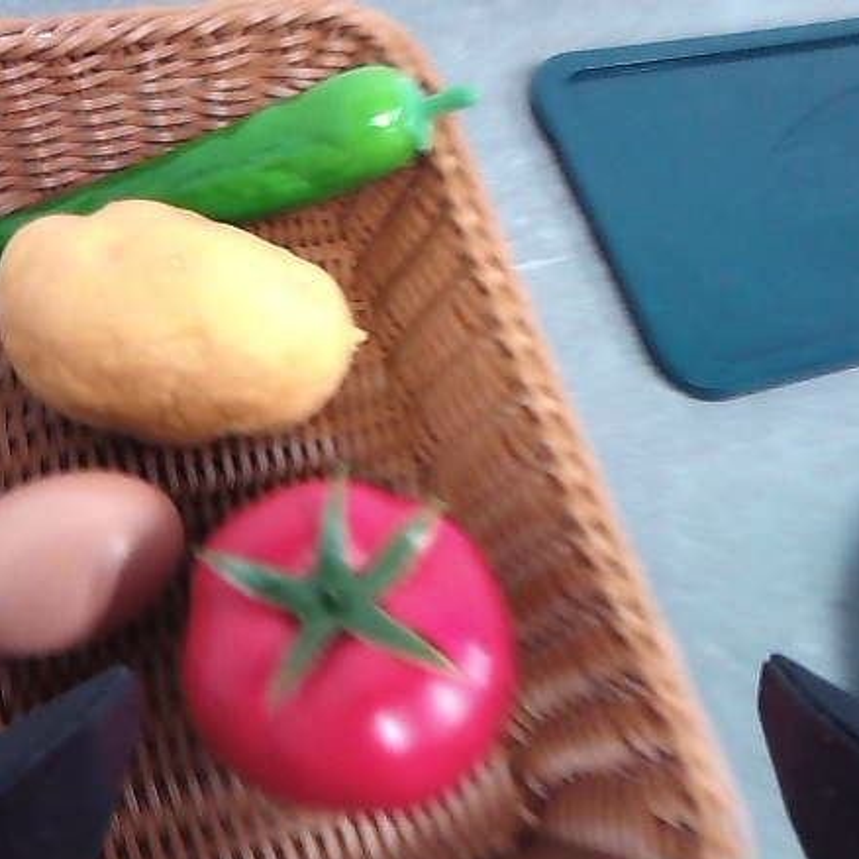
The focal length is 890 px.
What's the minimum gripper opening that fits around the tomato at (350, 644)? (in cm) Around 7.7 centimeters.
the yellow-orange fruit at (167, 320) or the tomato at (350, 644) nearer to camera The tomato.
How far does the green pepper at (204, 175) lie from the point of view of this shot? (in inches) Around 11.0 inches.
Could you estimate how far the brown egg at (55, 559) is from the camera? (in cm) Around 22.3 centimeters.
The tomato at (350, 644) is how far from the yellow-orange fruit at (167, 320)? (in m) Around 0.099 meters.
